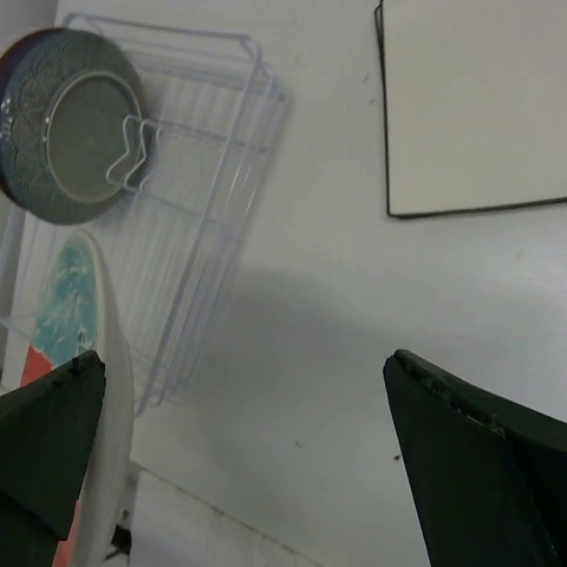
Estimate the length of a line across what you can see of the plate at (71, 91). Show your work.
Actual size ≈ 20.0 cm
Opposite edges: (63, 30), (63, 223)
Apparent size = 223 - 30 = 193 px
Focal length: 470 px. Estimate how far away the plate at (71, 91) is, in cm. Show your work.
Depth = focal length · actual size / apparent size = 470 · 20.0 / 193 = 48.7 cm
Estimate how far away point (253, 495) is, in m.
0.532
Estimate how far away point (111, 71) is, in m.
0.498
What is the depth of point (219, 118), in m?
0.579
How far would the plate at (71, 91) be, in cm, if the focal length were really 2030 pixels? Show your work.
Depth = focal length · actual size / apparent size = 2030 · 20.0 / 193 = 210.4 cm
